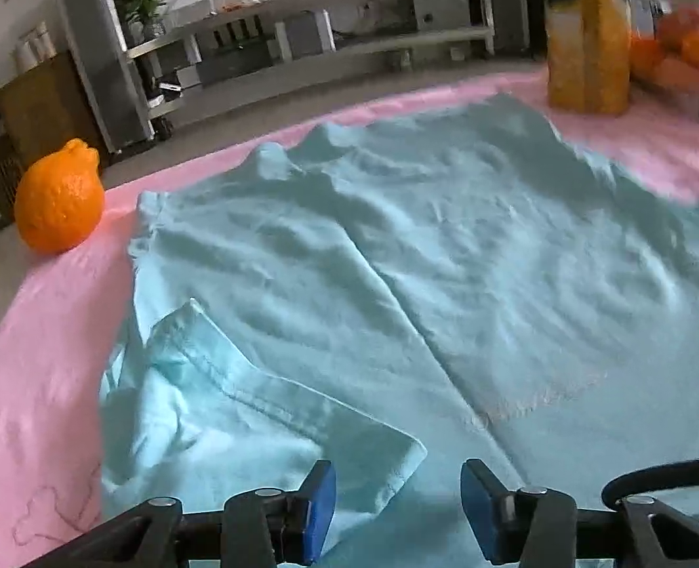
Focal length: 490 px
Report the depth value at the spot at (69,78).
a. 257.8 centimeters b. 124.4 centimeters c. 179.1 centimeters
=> c. 179.1 centimeters
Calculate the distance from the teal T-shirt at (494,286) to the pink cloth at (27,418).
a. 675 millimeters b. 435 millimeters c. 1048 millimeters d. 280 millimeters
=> d. 280 millimeters
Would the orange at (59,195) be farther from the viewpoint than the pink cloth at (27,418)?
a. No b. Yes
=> b. Yes
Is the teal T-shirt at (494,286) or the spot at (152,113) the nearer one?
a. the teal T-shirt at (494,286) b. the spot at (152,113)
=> a. the teal T-shirt at (494,286)
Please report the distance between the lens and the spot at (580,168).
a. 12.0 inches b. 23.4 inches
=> a. 12.0 inches
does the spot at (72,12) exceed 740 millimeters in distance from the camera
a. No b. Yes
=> b. Yes
